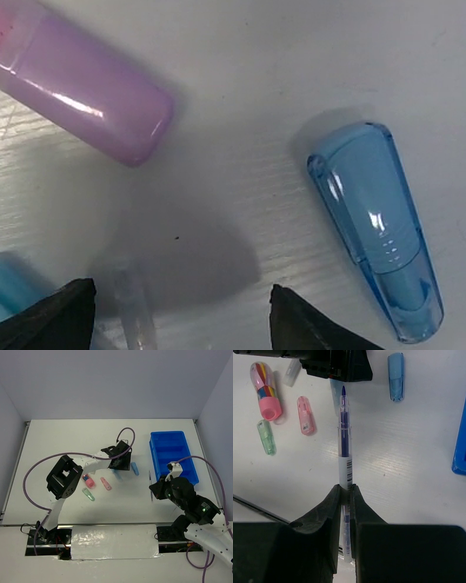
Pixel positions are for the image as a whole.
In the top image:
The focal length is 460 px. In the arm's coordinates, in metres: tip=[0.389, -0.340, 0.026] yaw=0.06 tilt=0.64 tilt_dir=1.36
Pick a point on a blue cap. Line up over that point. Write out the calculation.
Blue cap: pixel (380, 232)
Going straight down, the gripper lands at: (175, 285)
Offset right in the picture ≈ 0.064 m
Offset up in the picture ≈ 0.019 m
Picture right, in the arm's axes = (cos(yaw), sin(yaw)) = (cos(0.06), sin(0.06)) = (0.998, 0.060)
Picture up, in the arm's axes = (-sin(yaw), cos(yaw)) = (-0.060, 0.998)
Move = offset right × picture right + offset up × picture up = 0.064 × (0.998, 0.060) + 0.019 × (-0.060, 0.998) = (0.063, 0.023) m
Goal = tip + move = (0.389, -0.340) + (0.063, 0.023) = (0.452, -0.317) m
Length of the move = √(0.063² + 0.023²) = 0.067 m
Lined up already (within 0.02 m)? 0.067 ≥ 0.02, so no
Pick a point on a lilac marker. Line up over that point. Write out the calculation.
Lilac marker: pixel (21, 44)
Going straight down, the gripper lands at: (175, 285)
Offset right in the picture ≈ -0.041 m
Offset up in the picture ≈ 0.073 m
Picture right, in the arm's axes = (cos(yaw), sin(yaw)) = (cos(0.06), sin(0.06)) = (0.998, 0.060)
Picture up, in the arm's axes = (-sin(yaw), cos(yaw)) = (-0.060, 0.998)
Move = offset right × picture right + offset up × picture up = -0.041 × (0.998, 0.060) + 0.073 × (-0.060, 0.998) = (-0.045, 0.070) m
Goal = tip + move = (0.389, -0.340) + (-0.045, 0.070) = (0.344, -0.270) m
Length of the move = √((-0.045)² + 0.070²) = 0.083 m
Lined up already (within 0.02 m)? 0.083 ≥ 0.02, so no
